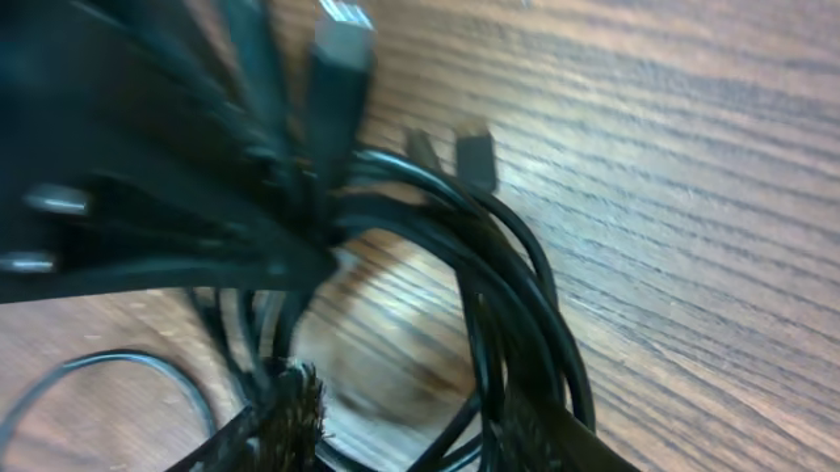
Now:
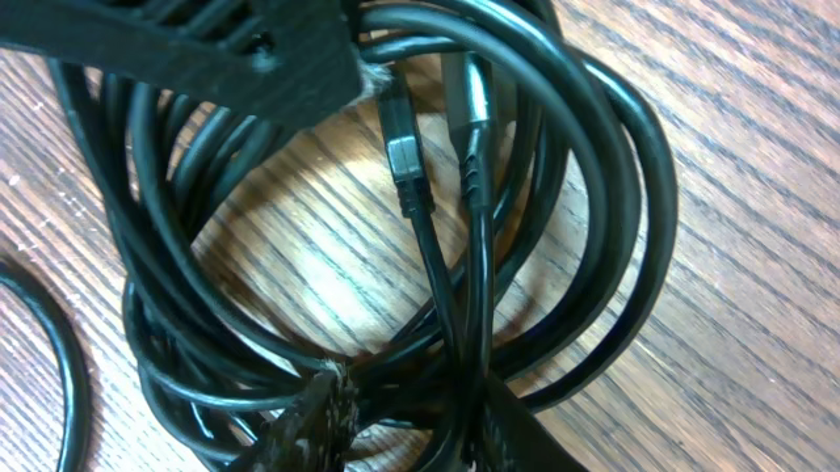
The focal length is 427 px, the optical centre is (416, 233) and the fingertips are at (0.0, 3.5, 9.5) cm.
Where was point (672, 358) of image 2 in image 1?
[599, 304]
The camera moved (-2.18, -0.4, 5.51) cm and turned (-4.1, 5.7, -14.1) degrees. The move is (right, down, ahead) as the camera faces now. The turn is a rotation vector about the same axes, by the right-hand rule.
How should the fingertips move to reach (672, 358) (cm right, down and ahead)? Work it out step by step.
Match in image 1: (599, 304)
Lens distortion: small
Corrected for the turn = (599, 304) rotated by (4.1, -5.7, 14.1) degrees = (531, 307)
Parallax in x = 531 - 672 = -141 px
Pixels from centre = 531 - 416 = 115 px
Depth = (focal length · move right - pixels from centre · move ahead) / parallax = (427 · (-2.18) - 115 · 5.51) / (-141) = (-930.86 - 633.65) / (-141) = -1564.51 / (-141) = 11.1 cm
Right of the camera = (x - centre x) · depth / focal length = (672 - 416) · 11.1 / 427 = 6.7 cm
Down from the camera = (y - centre y) · depth / focal length = (358 - 233) · 11.1 / 427 = 3.2 cm
From the fingertips = (right, down, depth) - fingertips = (6.7, 3.2, 11.1) - (0.0, 3.5, 9.5) = (6.7, -0.3, 1.6) cm
Between the fingers? no
